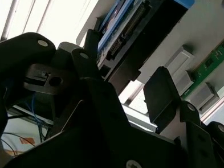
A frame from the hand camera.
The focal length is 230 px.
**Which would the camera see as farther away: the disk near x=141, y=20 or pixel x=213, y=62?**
Probably pixel x=213, y=62.

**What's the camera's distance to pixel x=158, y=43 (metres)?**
About 0.127 metres from the camera.

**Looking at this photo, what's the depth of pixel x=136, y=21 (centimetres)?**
12.2 centimetres.

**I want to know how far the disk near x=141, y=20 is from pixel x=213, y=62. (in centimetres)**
Straight line: 18.9 centimetres.

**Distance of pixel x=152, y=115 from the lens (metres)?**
Estimated at 0.141 metres.

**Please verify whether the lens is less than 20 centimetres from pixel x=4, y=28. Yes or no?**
no

